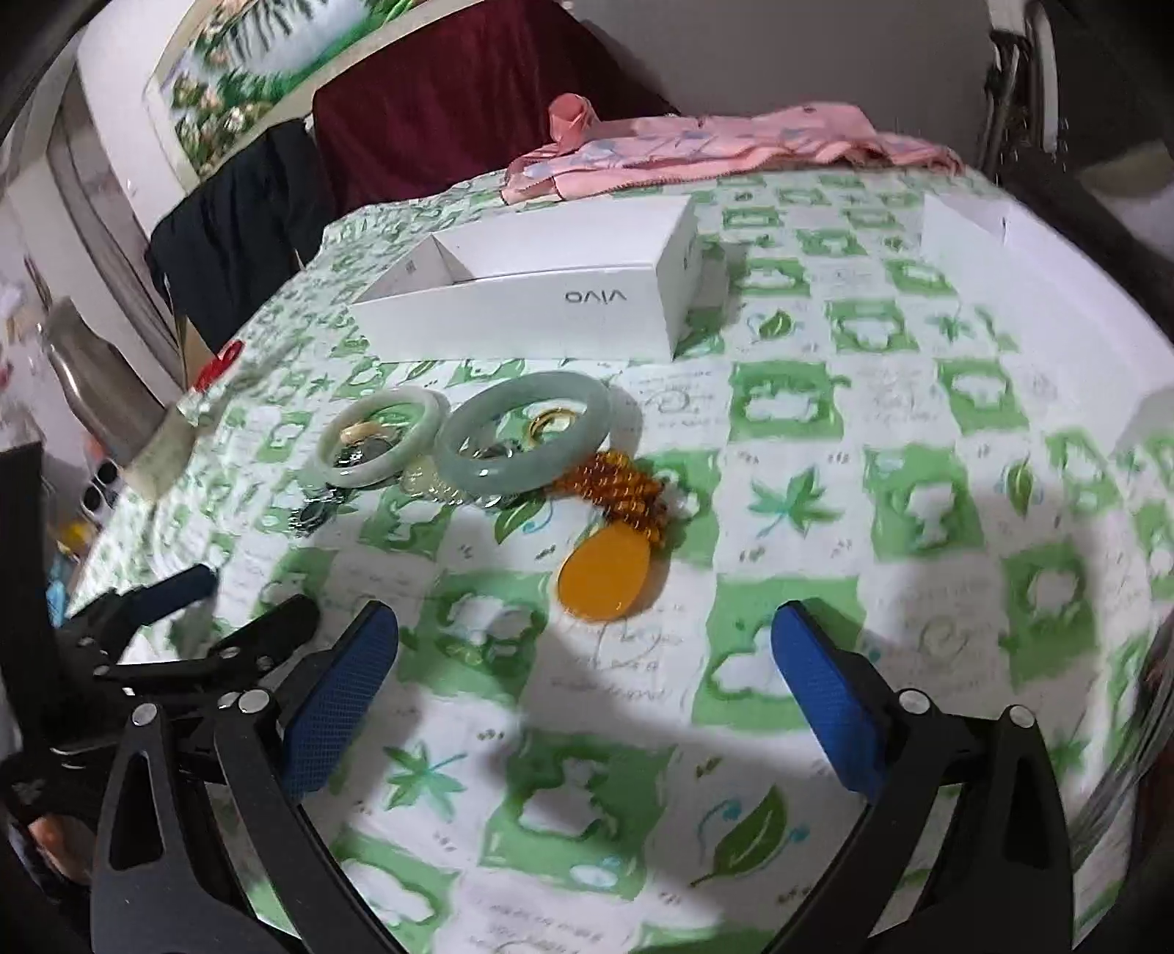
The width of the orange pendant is 23 mm.
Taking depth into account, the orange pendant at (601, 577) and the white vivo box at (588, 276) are 114 mm apart.
